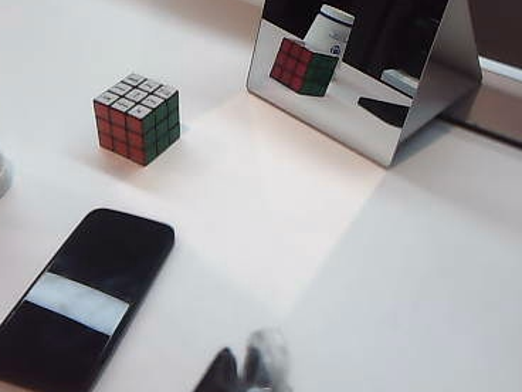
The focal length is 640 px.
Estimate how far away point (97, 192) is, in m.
0.59
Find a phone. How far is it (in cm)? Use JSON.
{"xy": [78, 301], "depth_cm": 48.6}
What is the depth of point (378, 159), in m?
0.65
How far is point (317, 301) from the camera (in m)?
0.52
